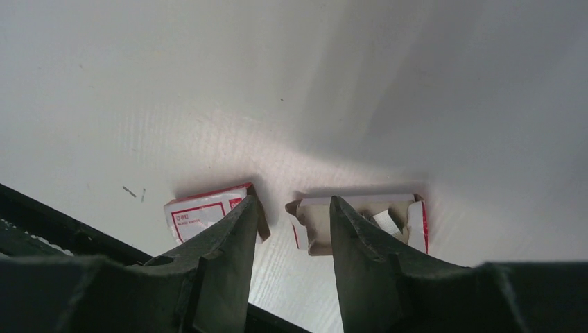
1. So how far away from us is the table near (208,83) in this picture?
Approximately 17.8 cm
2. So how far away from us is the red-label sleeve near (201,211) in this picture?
Approximately 19.7 cm
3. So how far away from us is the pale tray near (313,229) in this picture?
Approximately 19.2 cm
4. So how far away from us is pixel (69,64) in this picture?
Approximately 19.8 cm
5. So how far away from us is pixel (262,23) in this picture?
Approximately 15.8 cm
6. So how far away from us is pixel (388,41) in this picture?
Approximately 14.5 cm
